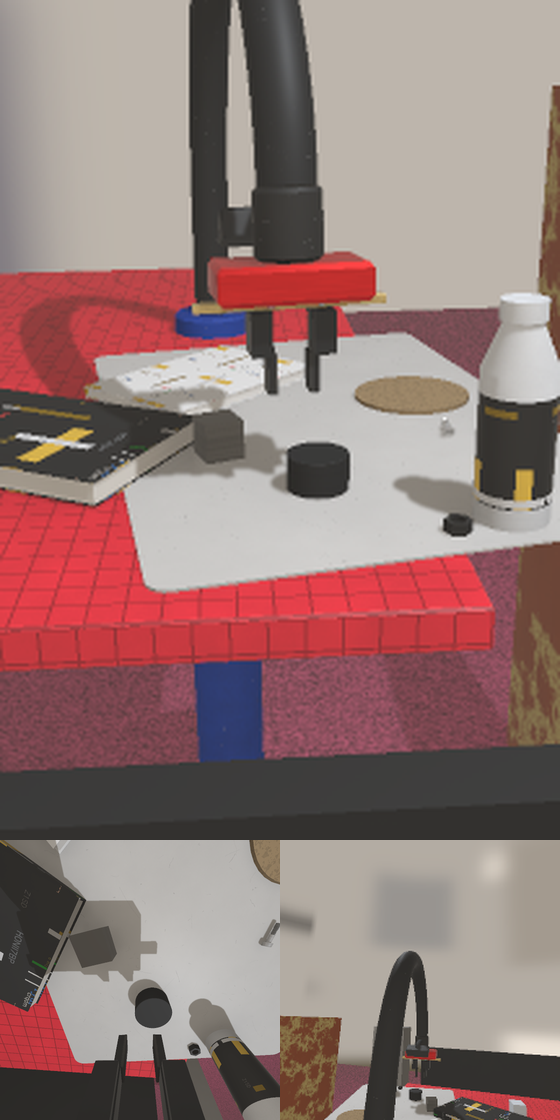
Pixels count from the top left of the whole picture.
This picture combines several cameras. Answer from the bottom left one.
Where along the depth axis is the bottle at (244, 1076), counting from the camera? Around 149mm.
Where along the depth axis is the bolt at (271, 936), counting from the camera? Around 145mm.
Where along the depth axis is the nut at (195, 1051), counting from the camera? Around 221mm.
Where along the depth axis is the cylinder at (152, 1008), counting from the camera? Around 159mm.
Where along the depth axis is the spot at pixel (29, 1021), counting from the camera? Around 201mm.
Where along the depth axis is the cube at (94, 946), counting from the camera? Around 124mm.
